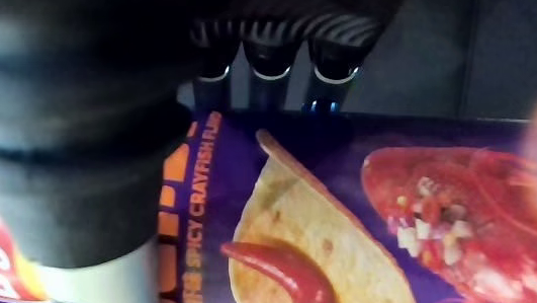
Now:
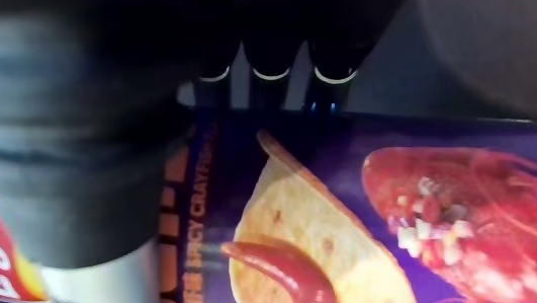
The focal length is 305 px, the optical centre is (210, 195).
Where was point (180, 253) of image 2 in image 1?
moved
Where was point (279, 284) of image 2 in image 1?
moved
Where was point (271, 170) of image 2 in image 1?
moved
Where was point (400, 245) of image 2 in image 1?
moved
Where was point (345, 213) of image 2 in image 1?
moved
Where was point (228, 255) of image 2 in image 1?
moved
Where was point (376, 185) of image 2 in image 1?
moved
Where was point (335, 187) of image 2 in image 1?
moved
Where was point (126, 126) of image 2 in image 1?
on the gripper
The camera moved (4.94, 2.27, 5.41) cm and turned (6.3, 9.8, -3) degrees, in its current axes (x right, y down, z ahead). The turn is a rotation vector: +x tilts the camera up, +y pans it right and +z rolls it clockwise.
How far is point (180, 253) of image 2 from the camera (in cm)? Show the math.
Match in image 1: it moved, so can't triangulate
Estimated depth: about 8.1 cm
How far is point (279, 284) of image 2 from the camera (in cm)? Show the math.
Match in image 1: it moved, so can't triangulate
Estimated depth: about 7.9 cm
